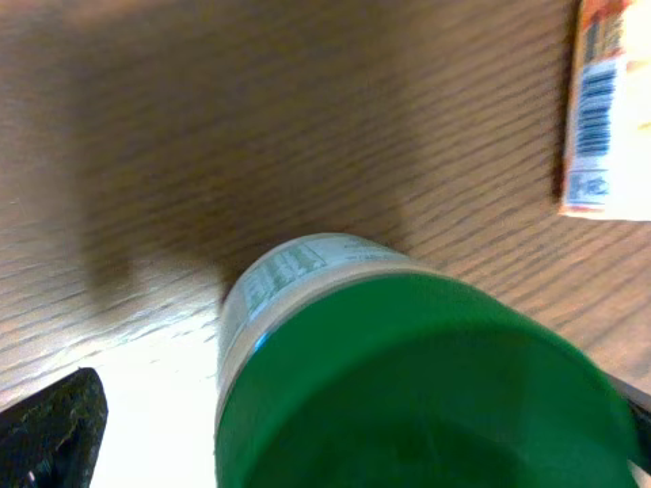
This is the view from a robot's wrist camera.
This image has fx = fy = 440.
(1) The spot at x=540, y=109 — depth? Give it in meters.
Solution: 0.147 m
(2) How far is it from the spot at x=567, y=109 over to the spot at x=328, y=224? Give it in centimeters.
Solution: 9.1 cm
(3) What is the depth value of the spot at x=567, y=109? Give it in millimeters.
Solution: 149 mm
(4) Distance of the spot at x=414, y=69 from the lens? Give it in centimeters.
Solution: 13.5 cm
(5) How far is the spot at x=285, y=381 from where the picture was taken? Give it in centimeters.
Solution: 6.6 cm
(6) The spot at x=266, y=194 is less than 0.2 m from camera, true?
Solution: yes
